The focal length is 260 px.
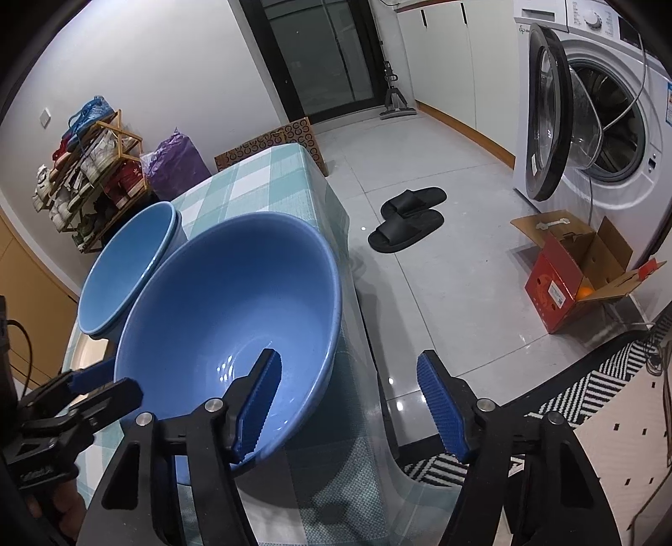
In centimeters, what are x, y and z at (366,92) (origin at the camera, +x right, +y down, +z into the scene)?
(13.7, -145.0, 147.2)

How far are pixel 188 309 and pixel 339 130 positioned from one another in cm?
181.7

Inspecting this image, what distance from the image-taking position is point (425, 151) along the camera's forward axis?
1.166 m

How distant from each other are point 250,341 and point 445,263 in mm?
681

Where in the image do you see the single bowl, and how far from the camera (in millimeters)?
(280,301), 192 millimeters

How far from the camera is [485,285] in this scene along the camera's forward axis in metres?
0.672

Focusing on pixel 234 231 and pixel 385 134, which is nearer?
pixel 234 231

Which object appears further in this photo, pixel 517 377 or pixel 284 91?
pixel 284 91

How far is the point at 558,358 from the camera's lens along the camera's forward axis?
19.39 inches

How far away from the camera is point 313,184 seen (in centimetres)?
35.9

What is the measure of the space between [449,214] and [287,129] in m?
0.822

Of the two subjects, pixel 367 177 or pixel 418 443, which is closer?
pixel 418 443

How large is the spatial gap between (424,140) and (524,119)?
29.14 inches

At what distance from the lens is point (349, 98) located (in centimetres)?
150.0

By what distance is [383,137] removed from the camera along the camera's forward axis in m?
1.358

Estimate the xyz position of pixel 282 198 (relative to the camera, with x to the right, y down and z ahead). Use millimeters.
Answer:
(-91, -127, 333)

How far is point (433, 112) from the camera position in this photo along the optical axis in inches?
54.77

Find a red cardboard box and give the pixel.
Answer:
[576, 277]

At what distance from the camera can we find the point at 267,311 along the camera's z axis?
19.7cm
